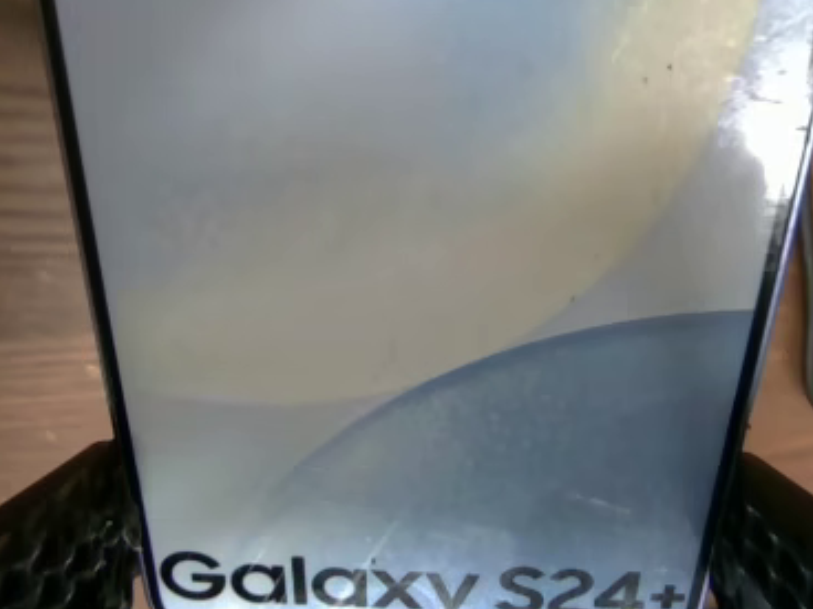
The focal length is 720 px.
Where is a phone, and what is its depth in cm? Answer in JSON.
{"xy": [442, 49], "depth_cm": 6.4}
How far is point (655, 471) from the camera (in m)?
0.081
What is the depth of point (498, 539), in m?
0.084
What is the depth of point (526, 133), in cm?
6.6
